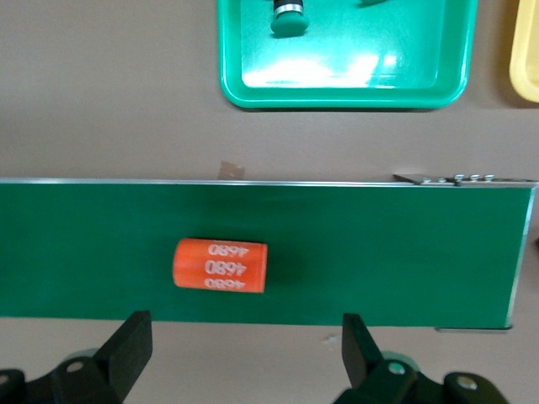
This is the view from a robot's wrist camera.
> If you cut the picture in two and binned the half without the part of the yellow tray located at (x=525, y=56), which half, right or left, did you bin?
Left
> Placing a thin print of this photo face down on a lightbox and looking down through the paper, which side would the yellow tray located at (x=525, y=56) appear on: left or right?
Left
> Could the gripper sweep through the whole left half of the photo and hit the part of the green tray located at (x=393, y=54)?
No
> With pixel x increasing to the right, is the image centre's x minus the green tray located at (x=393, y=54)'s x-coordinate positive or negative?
Negative
